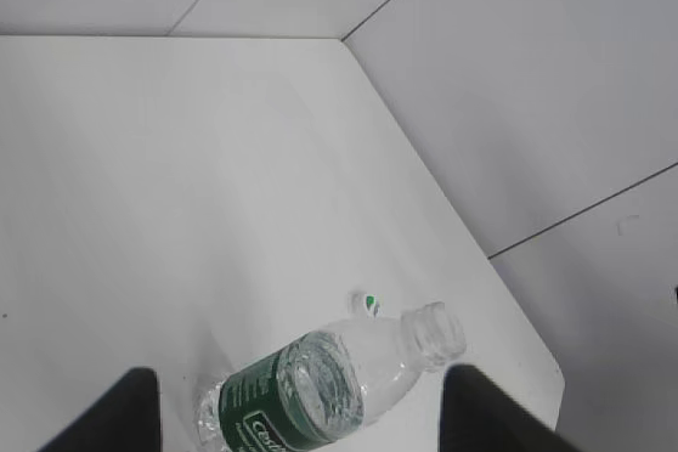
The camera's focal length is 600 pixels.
The breadth of the bottle at 320,389 is about 6 centimetres.
